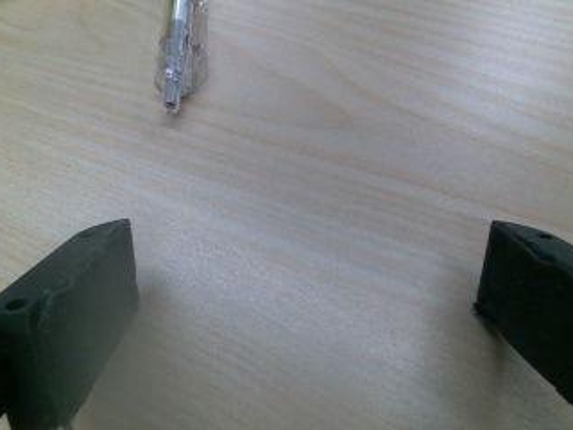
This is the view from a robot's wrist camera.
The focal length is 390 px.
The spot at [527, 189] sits one hundred twenty millimetres from the camera.
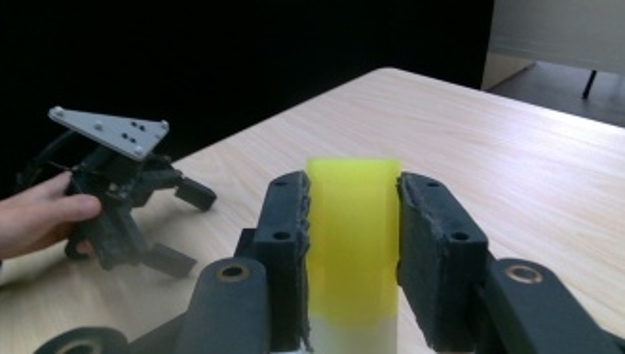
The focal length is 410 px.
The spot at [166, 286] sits three hundred sixty-six millimetres from the camera.
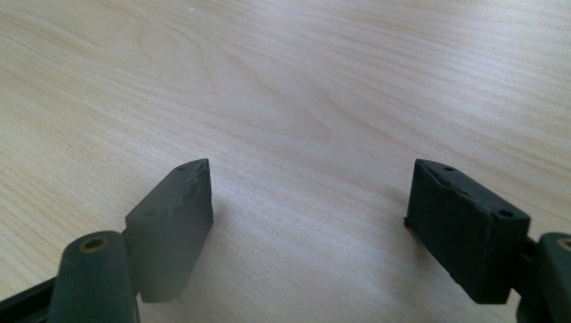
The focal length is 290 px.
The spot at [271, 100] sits one hundred thirty-four millimetres from the camera.
